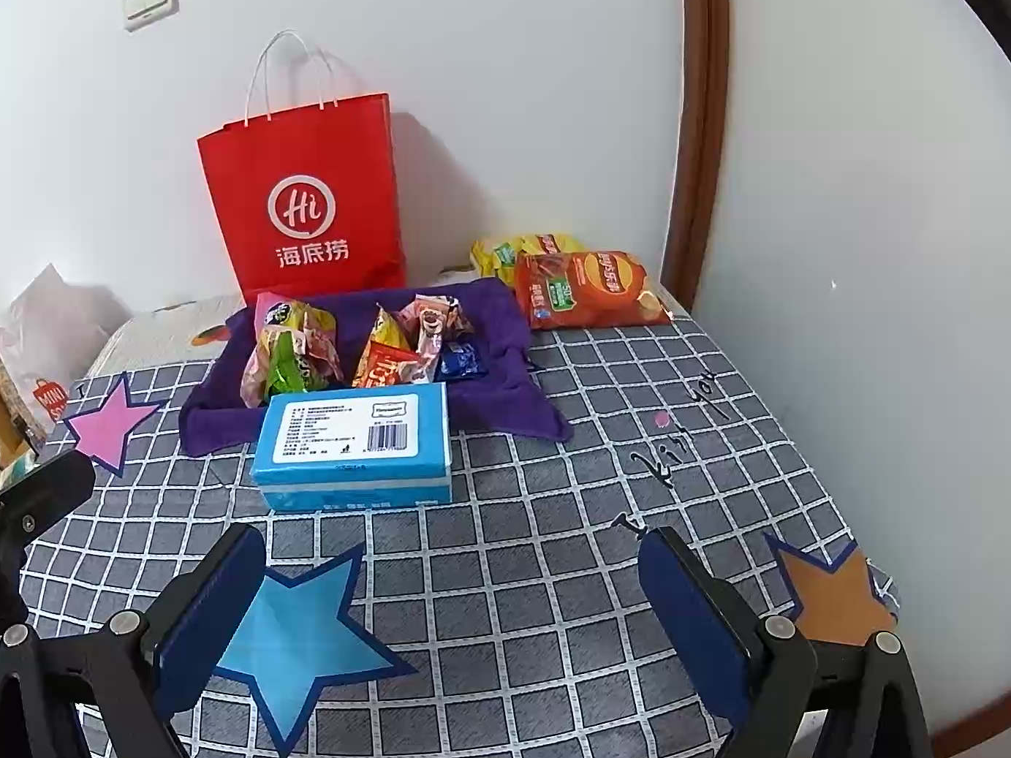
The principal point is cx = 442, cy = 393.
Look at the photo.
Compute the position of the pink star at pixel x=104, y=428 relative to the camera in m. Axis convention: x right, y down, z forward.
(-0.429, 0.035, 0.434)
